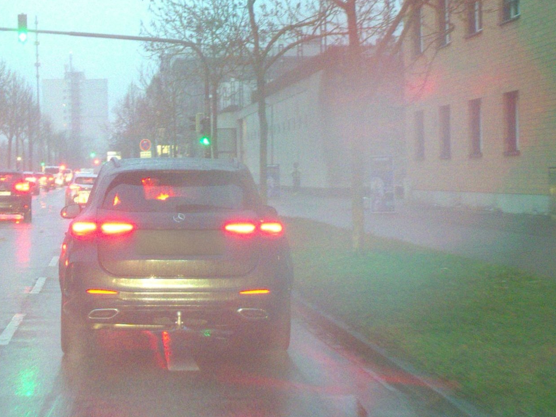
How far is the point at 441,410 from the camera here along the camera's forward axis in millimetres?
9523

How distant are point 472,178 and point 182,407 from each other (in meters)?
33.2

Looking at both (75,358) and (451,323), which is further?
(451,323)

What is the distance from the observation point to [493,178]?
4134cm

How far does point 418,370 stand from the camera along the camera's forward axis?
36.8 feet

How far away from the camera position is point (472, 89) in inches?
1716

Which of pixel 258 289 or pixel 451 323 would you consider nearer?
pixel 258 289

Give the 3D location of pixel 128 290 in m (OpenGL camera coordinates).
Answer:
(-1.11, -0.60, -11.30)

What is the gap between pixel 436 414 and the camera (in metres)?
9.63

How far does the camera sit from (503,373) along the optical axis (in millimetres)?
10378

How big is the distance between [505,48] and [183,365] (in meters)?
29.5

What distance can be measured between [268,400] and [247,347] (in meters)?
0.42

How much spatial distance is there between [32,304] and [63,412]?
0.85m

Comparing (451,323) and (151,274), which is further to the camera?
(451,323)

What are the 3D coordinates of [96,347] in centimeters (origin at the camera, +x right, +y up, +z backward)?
(-134, -102, -1126)

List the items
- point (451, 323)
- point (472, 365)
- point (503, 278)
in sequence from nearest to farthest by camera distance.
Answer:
point (472, 365) → point (451, 323) → point (503, 278)

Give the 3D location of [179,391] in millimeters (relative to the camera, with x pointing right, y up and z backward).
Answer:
(-723, -1331, -11190)

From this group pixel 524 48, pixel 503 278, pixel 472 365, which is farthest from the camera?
pixel 524 48

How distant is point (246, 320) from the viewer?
448 inches

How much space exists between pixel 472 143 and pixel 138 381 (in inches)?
1310

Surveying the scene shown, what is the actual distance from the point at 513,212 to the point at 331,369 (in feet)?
94.1

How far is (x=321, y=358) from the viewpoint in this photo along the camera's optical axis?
11.5m

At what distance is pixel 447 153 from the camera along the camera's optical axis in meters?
47.0
